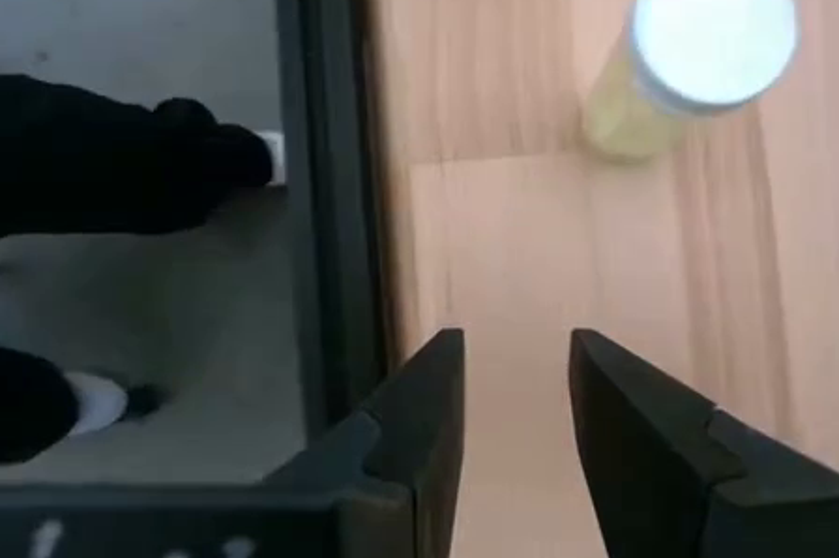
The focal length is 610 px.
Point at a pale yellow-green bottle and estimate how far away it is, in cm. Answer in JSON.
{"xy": [706, 42], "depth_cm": 9.7}
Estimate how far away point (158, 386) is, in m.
0.707
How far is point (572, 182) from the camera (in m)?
0.159
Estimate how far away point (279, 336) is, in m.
0.712
